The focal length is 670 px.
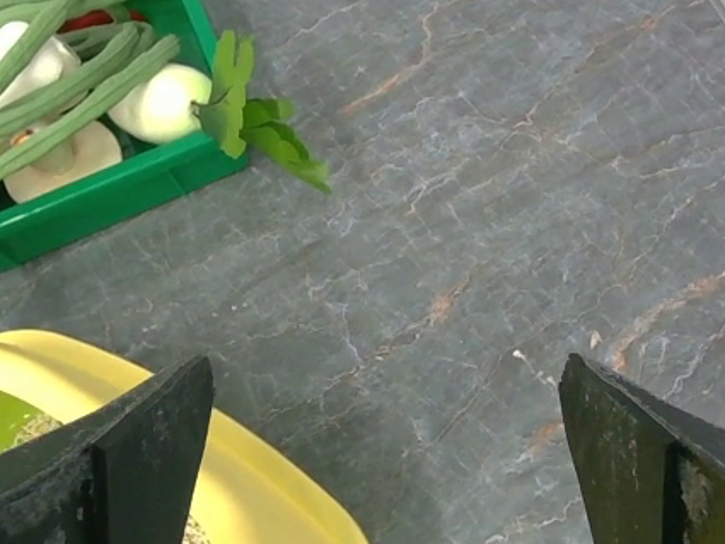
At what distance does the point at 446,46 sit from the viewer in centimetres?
50.4

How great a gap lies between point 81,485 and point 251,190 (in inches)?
15.66

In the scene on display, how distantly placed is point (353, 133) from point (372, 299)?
0.422ft

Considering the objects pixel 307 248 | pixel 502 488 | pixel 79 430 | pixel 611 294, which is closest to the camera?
pixel 79 430

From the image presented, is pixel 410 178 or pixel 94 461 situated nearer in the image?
pixel 94 461

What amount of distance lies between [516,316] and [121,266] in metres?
0.27

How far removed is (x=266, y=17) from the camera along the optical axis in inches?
21.17

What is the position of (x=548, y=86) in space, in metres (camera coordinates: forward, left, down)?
(0.478, -0.134, -0.134)

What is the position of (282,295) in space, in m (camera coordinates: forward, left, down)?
(0.439, 0.052, 0.016)

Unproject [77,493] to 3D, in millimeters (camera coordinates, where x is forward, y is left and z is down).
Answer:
(87, 37, 29)

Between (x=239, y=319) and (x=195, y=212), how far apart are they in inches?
3.52

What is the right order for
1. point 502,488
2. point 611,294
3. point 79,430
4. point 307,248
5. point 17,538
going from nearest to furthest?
point 17,538 < point 79,430 < point 502,488 < point 611,294 < point 307,248

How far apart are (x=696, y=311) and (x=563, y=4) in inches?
10.15

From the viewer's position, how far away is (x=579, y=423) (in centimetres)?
13.6

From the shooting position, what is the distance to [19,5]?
0.42 meters

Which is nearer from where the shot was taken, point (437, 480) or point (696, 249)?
point (437, 480)

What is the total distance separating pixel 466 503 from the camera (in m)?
0.37

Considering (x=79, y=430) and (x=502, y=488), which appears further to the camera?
(x=502, y=488)

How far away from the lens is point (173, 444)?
0.406 ft

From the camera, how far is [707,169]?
43.6 cm

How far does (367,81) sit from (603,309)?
0.784 feet

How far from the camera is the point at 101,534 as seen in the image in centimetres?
9.3

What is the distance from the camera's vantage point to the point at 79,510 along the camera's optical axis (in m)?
0.09
